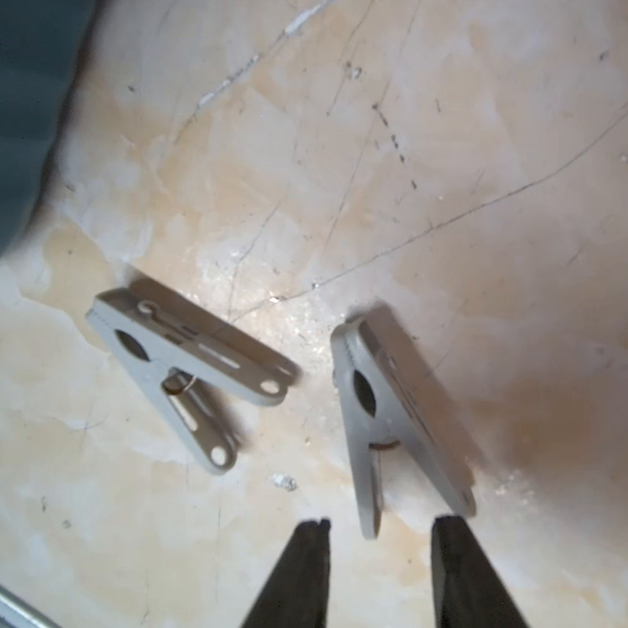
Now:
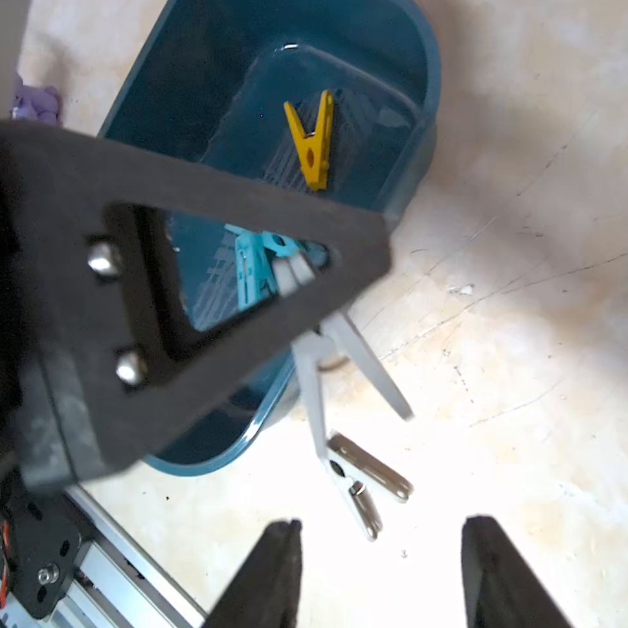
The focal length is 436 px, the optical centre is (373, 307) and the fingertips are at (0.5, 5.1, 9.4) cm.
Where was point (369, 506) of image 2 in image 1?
[217, 411]
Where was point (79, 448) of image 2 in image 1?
out of view
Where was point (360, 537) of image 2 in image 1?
[200, 460]
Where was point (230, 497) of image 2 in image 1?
out of view
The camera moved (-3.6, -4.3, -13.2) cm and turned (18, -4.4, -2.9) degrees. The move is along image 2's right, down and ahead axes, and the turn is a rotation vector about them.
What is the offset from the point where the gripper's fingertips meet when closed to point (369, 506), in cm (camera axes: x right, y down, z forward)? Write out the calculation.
Same point in image 1: (217, 411)
Lens distortion: small
Without the rotation = (217, 411) rotated by (-18, 4.4, 2.9) degrees = (227, 559)
Shift in x = 227 - 369 = -142 px
Pixels from centre = 227 - 373 = -146 px
Depth = (focal length * move right - pixels from centre * move ahead) / shift = (436 * (-3.6) - (-146) * (-13.2)) / (-142) = (-1569.6 - 1927.2) / (-142) = -3496.8 / (-142) = 24.6 cm
Right of the camera: about -0.2 cm
Down from the camera: about 10.5 cm
From the fingertips = (right, down, depth) - fingertips = (-0.2, 10.5, 24.6) - (0.5, 5.1, 9.4) = (-0.7, 5.4, 15.2) cm
Between the fingers? no
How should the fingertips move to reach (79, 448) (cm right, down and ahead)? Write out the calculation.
Same point in image 1: out of view, so can't triangulate
Depth: about 8.5 cm
Right of the camera: about -5.7 cm
Down from the camera: about 2.6 cm
From the fingertips = (right, down, depth) - fingertips = (-5.7, 2.6, 8.5) - (0.5, 5.1, 9.4) = (-6.2, -2.5, -0.9) cm
Between the fingers? no
